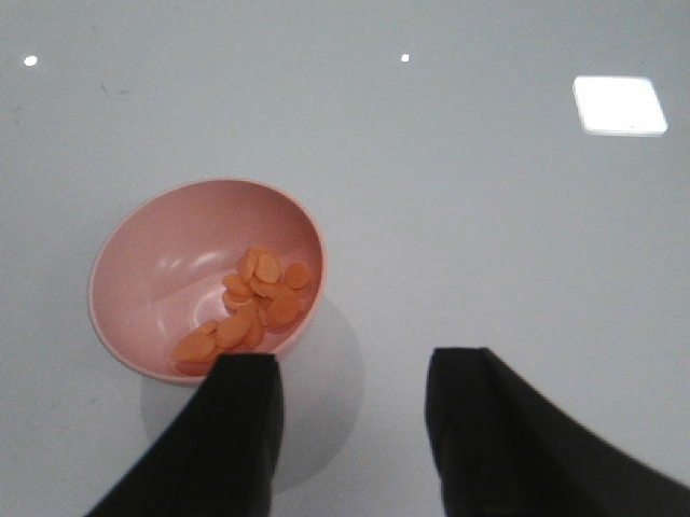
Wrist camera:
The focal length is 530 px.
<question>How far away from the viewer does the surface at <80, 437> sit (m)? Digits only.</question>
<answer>0.308</answer>
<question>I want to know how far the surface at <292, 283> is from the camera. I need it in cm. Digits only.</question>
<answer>33.7</answer>
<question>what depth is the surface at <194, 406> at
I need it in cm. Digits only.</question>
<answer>9.4</answer>
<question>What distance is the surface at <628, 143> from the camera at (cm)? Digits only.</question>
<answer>42.7</answer>
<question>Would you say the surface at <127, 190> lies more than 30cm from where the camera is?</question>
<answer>Yep.</answer>
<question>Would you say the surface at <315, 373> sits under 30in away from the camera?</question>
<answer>Yep.</answer>
